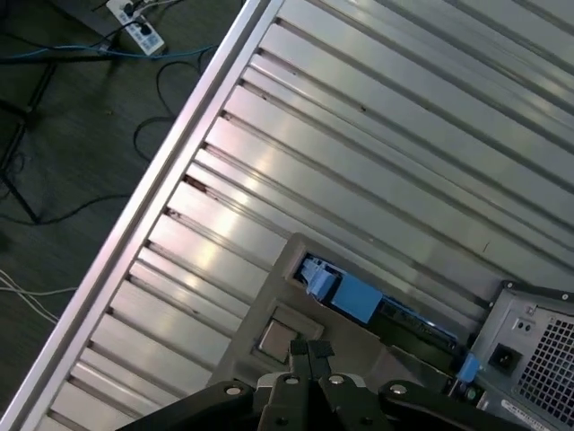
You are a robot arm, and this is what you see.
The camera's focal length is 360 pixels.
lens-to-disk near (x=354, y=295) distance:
22 cm.
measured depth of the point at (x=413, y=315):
23 cm.
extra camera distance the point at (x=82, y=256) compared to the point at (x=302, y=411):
109 cm.
